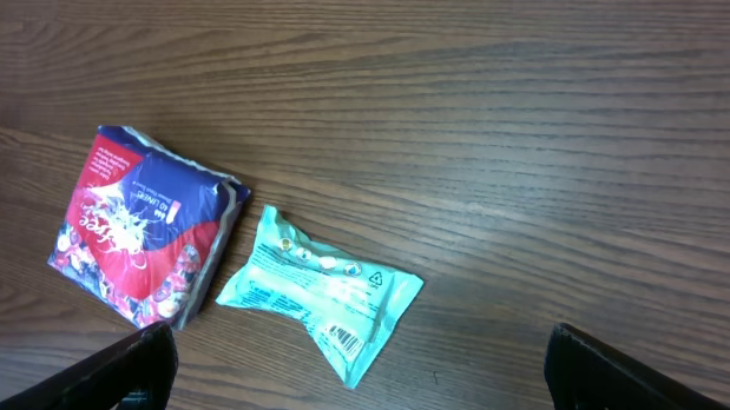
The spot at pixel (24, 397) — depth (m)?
It's roughly 0.058 m from the lens.
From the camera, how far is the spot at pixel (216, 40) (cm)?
Estimated at 34.5 cm.
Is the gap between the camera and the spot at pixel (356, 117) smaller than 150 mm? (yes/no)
no
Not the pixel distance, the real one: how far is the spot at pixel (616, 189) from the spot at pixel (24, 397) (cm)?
~28.7 cm
